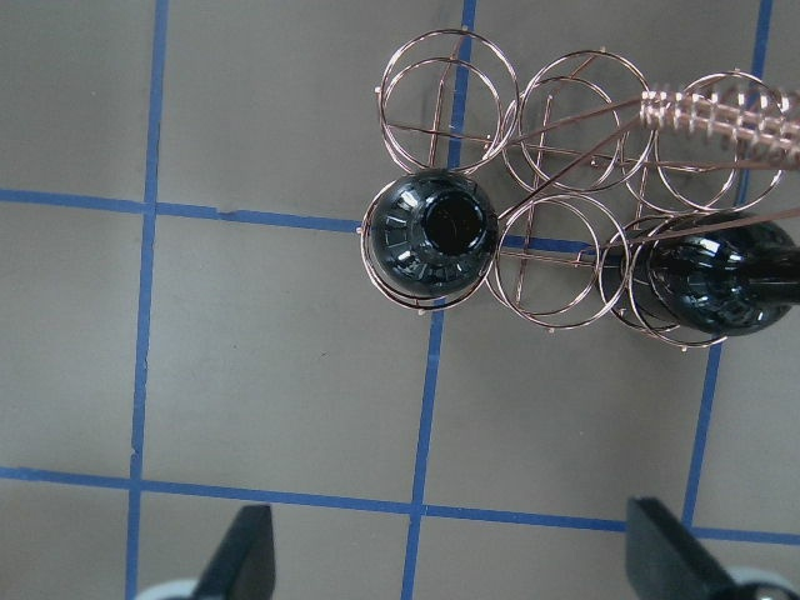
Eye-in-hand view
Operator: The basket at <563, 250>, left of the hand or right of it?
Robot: right
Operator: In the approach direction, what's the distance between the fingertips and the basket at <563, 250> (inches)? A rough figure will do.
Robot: 13
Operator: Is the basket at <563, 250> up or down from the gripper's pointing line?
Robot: up
